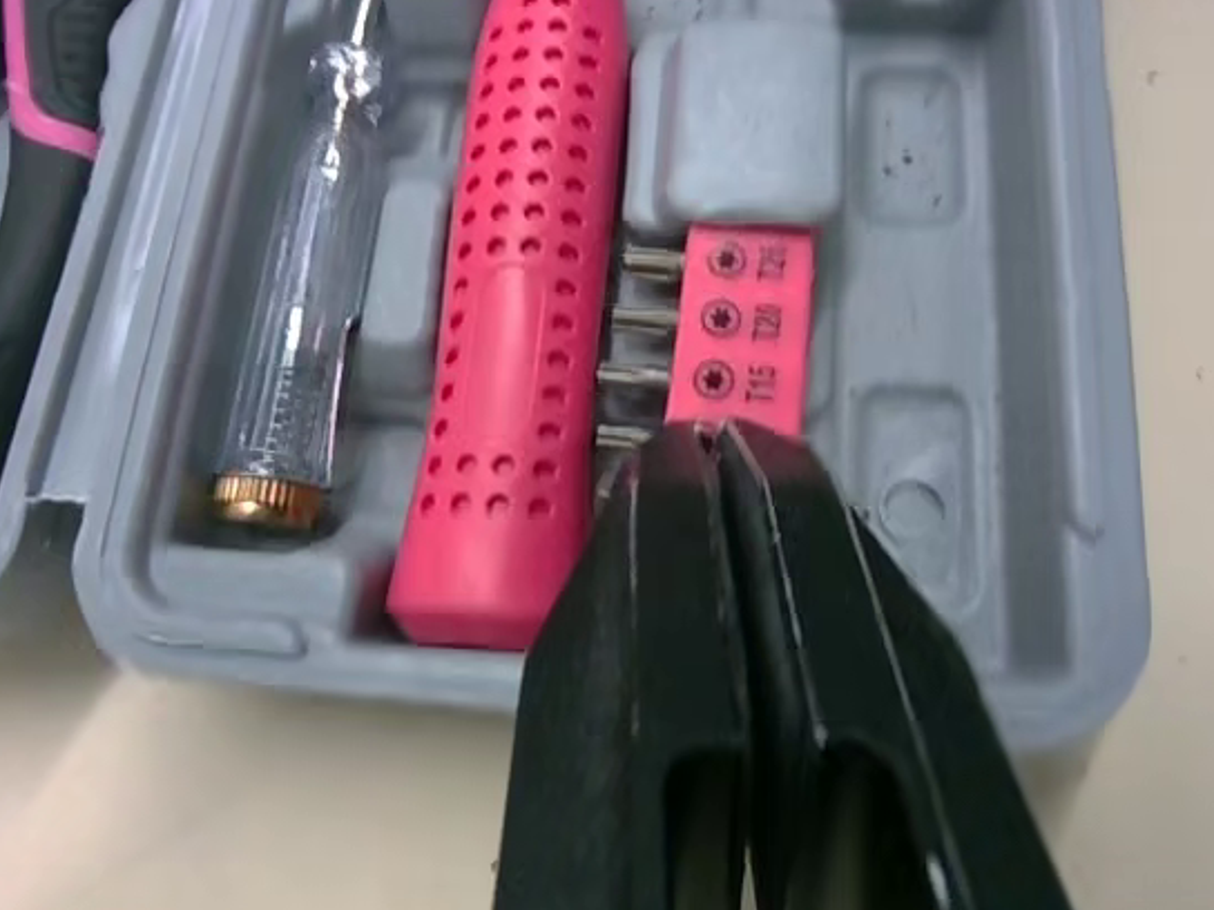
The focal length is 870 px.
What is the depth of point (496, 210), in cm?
11.3
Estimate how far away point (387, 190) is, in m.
0.128
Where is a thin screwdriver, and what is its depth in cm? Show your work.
Position in the image: (277, 444)
Opposite edges: (286, 187), (378, 205)
Apparent span = sqrt((378 - 286)**2 + (205 - 187)**2) = 94 px
True span ~ 1.3 cm
Distance = focal length * true span / apparent span = 870 * 1.3 / 94 = 12.0 cm
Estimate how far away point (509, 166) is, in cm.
11.3
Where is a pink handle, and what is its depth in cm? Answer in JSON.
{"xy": [500, 509], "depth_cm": 10.2}
